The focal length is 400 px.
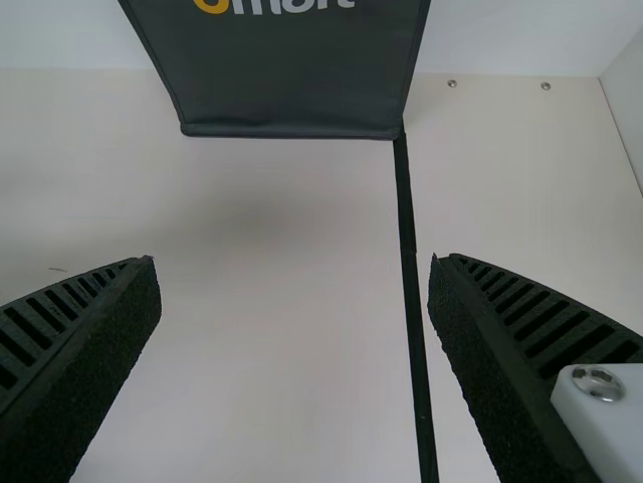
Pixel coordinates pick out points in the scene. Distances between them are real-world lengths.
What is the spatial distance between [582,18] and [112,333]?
0.647m

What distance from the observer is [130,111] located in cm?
55.3

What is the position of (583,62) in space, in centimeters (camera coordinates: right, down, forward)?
(37.9, -25.9, 56.7)

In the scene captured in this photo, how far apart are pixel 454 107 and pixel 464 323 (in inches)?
21.32

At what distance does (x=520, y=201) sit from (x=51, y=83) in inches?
26.74

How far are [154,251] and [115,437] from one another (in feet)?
0.653

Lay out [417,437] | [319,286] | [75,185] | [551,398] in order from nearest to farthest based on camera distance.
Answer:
[551,398]
[417,437]
[319,286]
[75,185]

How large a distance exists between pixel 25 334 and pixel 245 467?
35.8 centimetres

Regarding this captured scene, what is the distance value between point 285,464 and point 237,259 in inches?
8.72

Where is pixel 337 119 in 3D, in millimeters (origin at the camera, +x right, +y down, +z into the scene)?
(19, -159, 516)

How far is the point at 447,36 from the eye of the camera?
0.536 metres

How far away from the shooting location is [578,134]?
547 mm

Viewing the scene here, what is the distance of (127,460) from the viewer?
376 millimetres

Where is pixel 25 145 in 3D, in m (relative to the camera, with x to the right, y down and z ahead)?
(-0.401, -0.129, 0.527)

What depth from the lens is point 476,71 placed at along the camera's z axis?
58.7 cm

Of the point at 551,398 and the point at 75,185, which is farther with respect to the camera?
the point at 75,185

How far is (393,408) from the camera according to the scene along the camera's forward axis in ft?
1.311

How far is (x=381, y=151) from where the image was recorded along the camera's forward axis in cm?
53.0

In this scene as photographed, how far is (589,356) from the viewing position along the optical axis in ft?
0.236

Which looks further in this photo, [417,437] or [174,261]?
[174,261]

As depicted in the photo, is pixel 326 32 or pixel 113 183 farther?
pixel 113 183

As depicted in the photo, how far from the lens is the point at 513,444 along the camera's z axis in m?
0.068

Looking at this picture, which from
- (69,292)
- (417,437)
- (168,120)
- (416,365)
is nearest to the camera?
(69,292)
